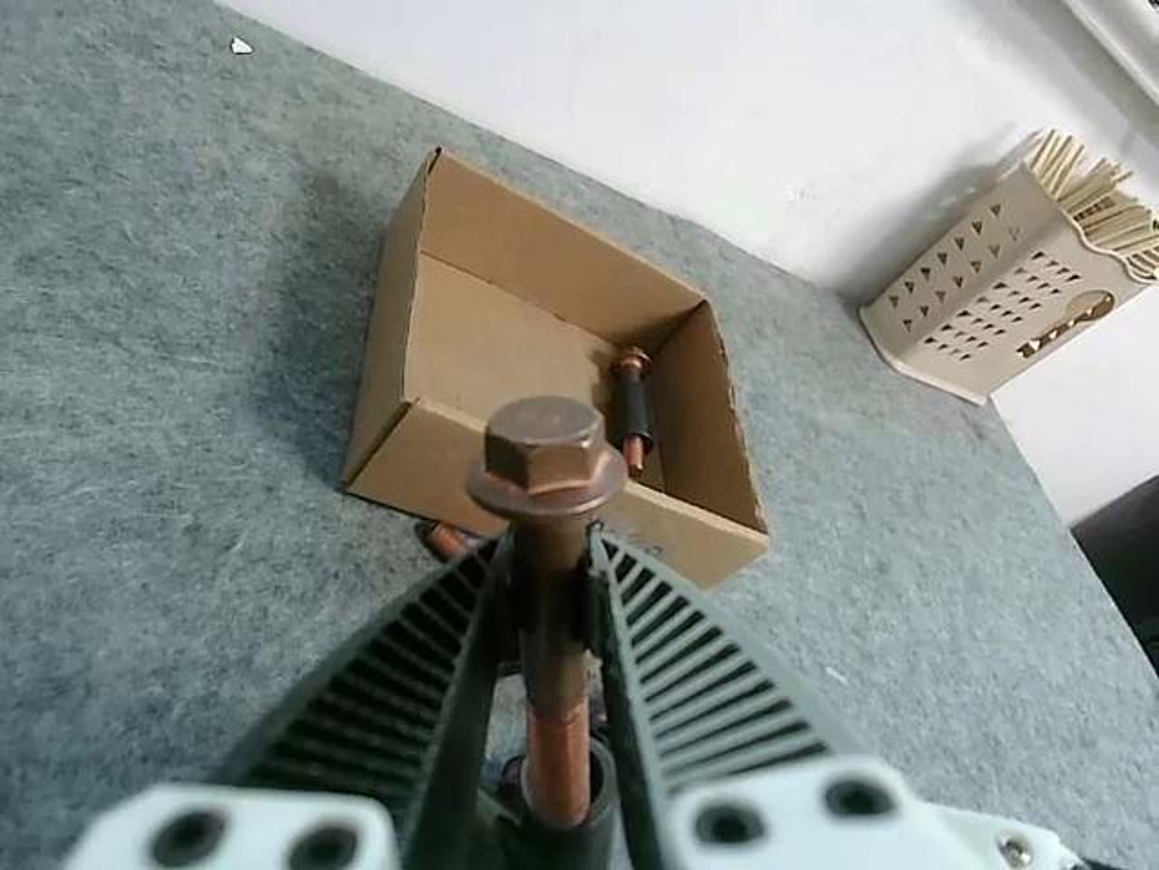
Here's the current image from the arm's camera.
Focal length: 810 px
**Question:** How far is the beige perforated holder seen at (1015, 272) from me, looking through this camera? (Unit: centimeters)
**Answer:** 57.4 cm

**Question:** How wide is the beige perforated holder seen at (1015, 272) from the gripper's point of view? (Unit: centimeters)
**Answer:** 15.5 cm

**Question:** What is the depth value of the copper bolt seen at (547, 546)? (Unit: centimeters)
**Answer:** 11.7 cm

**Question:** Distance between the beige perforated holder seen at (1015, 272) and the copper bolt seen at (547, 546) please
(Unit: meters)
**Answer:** 0.567 m

